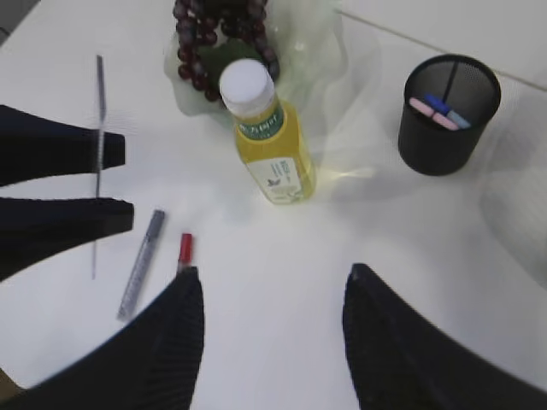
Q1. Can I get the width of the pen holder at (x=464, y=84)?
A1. 79 millimeters.

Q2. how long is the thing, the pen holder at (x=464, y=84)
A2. 124 millimeters.

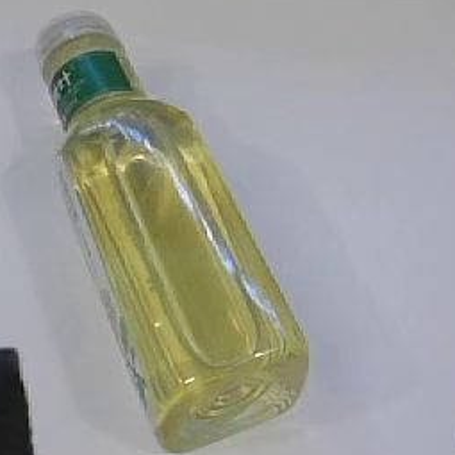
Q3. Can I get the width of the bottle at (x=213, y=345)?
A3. 61 millimeters.

